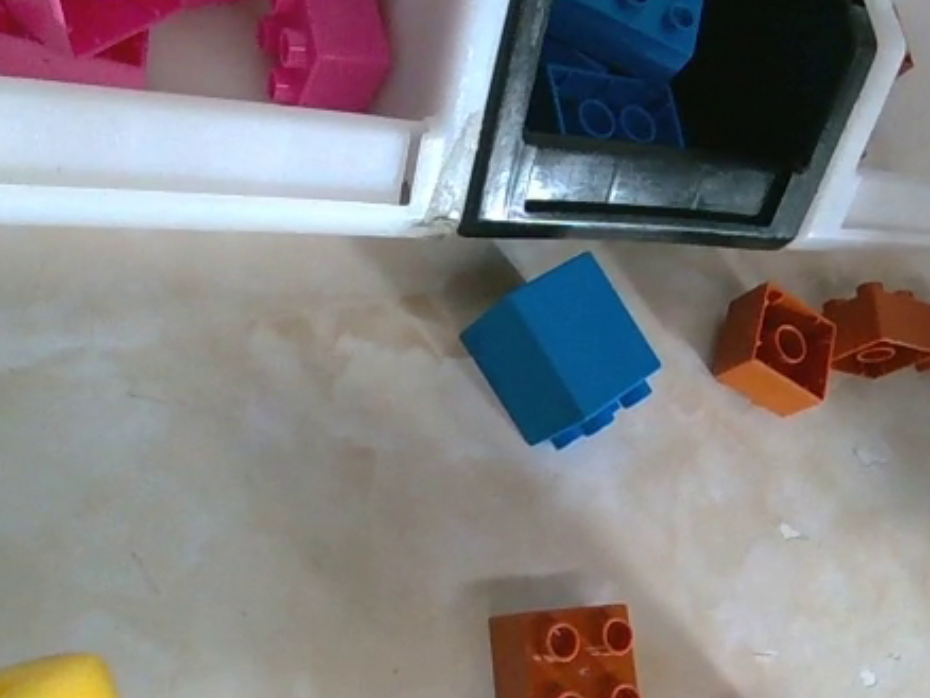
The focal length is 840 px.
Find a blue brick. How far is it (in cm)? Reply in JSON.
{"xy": [565, 359], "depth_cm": 21.6}
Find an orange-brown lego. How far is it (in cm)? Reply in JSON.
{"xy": [565, 669], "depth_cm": 20.5}
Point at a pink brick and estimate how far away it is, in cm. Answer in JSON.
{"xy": [323, 37], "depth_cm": 20.7}
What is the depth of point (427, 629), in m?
0.211
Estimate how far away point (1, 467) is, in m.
0.177
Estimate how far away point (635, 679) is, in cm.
21.3
